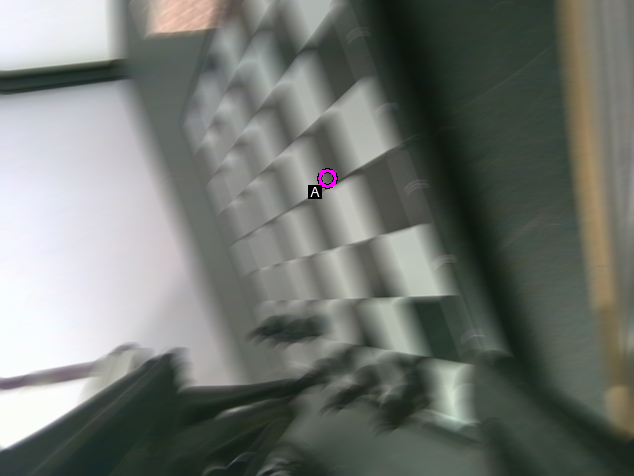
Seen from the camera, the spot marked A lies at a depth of 0.206m.
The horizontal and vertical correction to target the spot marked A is 0.002m to the right and 0.010m up.
